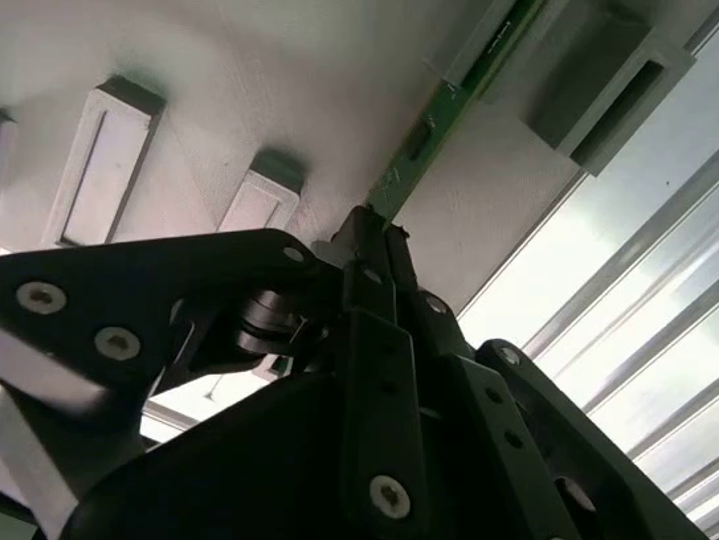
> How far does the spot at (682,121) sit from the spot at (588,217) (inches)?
1.6 in
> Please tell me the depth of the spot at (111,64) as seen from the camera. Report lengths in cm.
14.6 cm
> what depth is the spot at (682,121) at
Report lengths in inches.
6.6 in
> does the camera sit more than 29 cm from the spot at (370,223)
No
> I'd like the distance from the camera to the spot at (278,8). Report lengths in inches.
5.6 in
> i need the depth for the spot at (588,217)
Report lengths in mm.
183 mm
